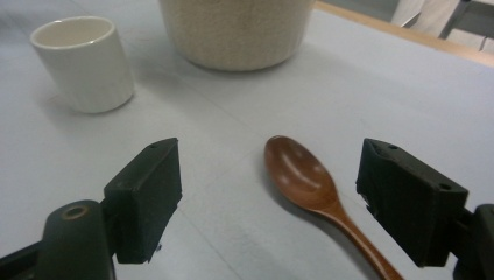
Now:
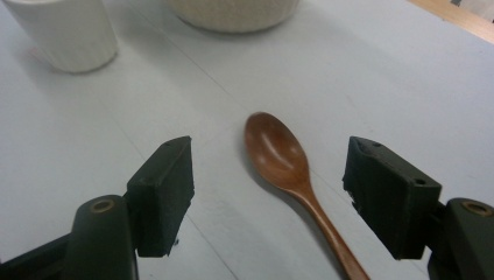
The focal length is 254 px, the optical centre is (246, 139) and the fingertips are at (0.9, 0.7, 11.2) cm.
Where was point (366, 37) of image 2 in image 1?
[368, 68]
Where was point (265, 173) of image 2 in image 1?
[290, 195]
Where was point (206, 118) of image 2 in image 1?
[223, 147]
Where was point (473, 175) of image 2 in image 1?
out of view
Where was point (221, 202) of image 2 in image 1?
[246, 230]
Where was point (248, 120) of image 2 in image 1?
[267, 144]
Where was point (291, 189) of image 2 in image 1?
[321, 210]
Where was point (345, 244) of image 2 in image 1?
[389, 265]
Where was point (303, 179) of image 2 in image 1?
[331, 198]
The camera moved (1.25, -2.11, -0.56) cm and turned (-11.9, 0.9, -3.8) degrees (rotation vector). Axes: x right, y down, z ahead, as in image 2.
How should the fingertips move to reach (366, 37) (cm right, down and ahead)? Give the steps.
Same point in image 1: (368, 68)
Lens distortion: small
Without the rotation = (368, 68) rotated by (11.9, -0.9, 3.8) degrees = (379, 17)
Parallax in y = 17 − 37 = -20 px
Pixels from centre = 17 − 139 = -122 px
Depth = (focal length × move down − pixels from centre × move ahead) ÷ parallax = (254 × (-2.11) − (-122) × (-0.56)) ÷ (-20) = (-535.94 − 68.32) ÷ (-20) = -604.26 ÷ (-20) = 30.2 cm
Right of the camera ≈ 14.4 cm
Down from the camera ≈ -12.2 cm
From the fingertips = (right, down, depth) − fingertips = (14.4, -12.2, 30.2) − (0.9, 0.7, 11.2) = (13.5, -12.9, 19.0) cm
Between the fingers? no
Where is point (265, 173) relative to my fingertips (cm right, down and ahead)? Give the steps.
Same point in image 1: (290, 195)
Lens distortion: small
Without the rotation = (290, 195) rotated by (11.9, -0.9, 3.8) degrees = (283, 144)
Parallax in y = 144 − 173 = -29 px
Pixels from centre = 144 − 139 = 5 px
Depth = (focal length × move down − pixels from centre × move ahead) ÷ parallax = (254 × (-2.11) − 5 × (-0.56)) ÷ (-29) = (-535.94 − (-2.8)) ÷ (-29) = -533.14 ÷ (-29) = 18.4 cm
Right of the camera = (x − centre x) × depth ÷ focal length = (265 − 246) × 18.4 ÷ 254 = 1.4 cm
Down from the camera = (y − centre y) × depth ÷ focal length = (173 − 139) × 18.4 ÷ 254 = 2.5 cm
From the fingertips = (right, down, depth) − fingertips = (1.4, 2.5, 18.4) − (0.9, 0.7, 11.2) = (0.5, 1.8, 7.2) cm
Between the fingers? no
